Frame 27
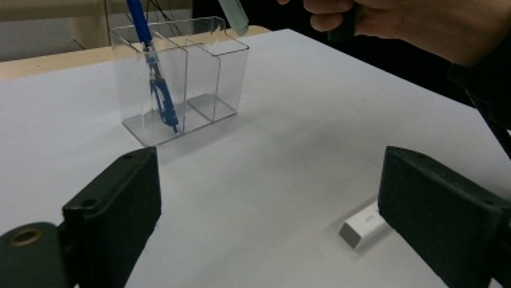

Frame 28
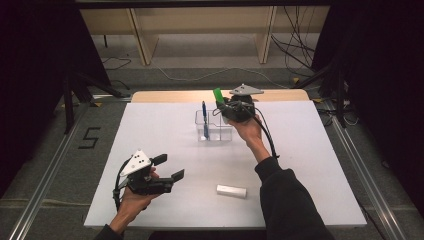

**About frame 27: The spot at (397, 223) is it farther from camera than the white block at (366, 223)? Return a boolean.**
False

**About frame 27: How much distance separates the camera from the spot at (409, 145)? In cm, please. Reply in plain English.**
38.0 centimeters from the camera.

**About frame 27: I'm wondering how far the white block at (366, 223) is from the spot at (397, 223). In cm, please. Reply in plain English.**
Around 15.9 centimeters, point to point.

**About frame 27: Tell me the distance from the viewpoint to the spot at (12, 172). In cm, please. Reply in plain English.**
It's about 23.7 centimeters away.

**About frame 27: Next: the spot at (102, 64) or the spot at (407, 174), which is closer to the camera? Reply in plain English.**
Going with the spot at (407, 174).

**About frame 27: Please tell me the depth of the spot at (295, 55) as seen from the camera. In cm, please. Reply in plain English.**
The depth is 56.4 centimeters.

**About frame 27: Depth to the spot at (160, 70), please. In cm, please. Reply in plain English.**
Looks like 24.6 centimeters.

